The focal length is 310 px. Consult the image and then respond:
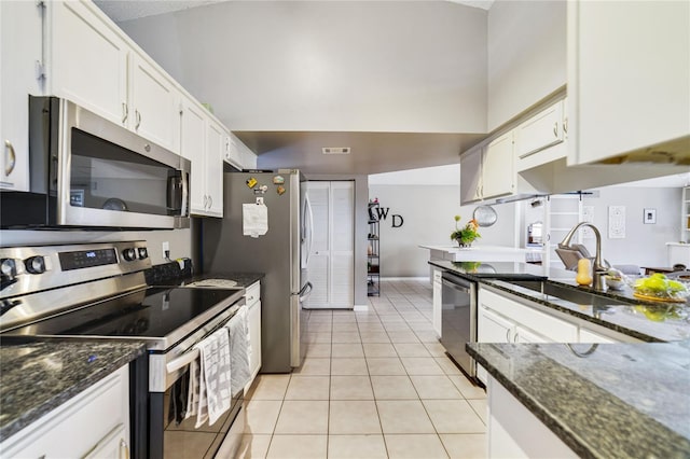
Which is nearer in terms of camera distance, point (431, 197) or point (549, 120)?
point (549, 120)

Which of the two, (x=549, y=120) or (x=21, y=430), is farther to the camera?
(x=549, y=120)

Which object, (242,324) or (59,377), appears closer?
(59,377)

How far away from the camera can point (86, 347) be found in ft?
3.00

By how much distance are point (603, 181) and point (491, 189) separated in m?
0.83

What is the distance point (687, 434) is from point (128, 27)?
368 cm

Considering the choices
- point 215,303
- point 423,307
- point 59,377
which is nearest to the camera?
point 59,377

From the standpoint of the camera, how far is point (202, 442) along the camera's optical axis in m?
1.24

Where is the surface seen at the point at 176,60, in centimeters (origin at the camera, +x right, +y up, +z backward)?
(-142, 142, -258)

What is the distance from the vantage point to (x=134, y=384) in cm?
95

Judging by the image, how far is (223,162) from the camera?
2607 millimetres

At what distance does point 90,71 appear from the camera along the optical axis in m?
1.21

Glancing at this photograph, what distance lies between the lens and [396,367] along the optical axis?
2.76m

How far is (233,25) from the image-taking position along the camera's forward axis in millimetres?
2604

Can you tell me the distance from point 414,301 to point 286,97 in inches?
160

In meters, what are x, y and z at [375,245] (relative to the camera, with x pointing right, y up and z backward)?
(0.72, -0.37, -7.25)

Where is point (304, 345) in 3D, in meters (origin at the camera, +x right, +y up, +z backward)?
(-0.40, -1.14, -3.02)

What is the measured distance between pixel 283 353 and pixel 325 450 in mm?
992

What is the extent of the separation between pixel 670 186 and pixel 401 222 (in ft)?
19.4

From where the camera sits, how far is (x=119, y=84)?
4.51ft

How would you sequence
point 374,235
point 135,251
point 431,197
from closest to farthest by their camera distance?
point 135,251, point 374,235, point 431,197

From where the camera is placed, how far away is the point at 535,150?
222 cm

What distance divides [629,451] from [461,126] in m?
2.65
